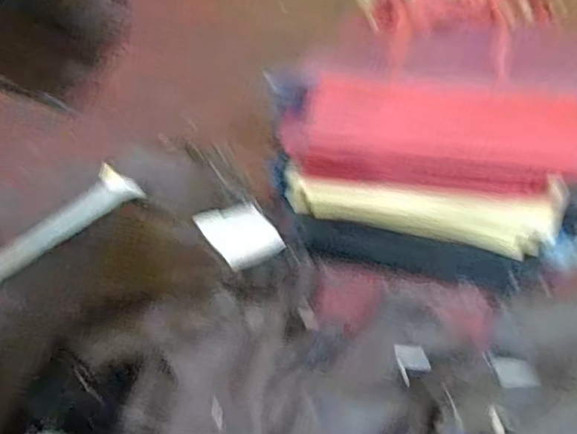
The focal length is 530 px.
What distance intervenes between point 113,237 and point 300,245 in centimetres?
30.9

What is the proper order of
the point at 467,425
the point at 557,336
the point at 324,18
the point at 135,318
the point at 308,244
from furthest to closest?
1. the point at 324,18
2. the point at 308,244
3. the point at 557,336
4. the point at 135,318
5. the point at 467,425

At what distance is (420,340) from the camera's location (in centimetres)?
70.6

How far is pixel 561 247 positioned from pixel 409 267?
0.211 m

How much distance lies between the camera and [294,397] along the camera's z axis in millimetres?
648

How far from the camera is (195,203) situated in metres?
0.815

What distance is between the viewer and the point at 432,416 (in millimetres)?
569

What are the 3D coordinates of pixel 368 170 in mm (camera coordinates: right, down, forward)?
(106, -62, 732)

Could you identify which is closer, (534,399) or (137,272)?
(534,399)

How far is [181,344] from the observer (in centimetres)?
63.3

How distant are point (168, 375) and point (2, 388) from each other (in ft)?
0.598

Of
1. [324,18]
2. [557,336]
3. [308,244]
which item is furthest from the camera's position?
[324,18]

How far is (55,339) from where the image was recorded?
563 millimetres

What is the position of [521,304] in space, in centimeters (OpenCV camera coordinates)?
(31.5, 12.1, 74.8)

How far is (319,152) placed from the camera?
0.722 meters

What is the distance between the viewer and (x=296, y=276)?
30.90 inches

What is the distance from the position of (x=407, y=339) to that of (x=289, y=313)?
0.159 m

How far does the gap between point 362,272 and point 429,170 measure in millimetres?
189

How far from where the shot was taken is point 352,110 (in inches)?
27.79

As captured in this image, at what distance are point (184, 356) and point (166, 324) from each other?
0.147ft

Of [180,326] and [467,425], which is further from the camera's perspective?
[180,326]

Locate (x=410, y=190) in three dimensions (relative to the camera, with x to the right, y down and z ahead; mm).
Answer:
(162, -35, 732)

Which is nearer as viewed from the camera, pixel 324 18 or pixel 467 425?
pixel 467 425
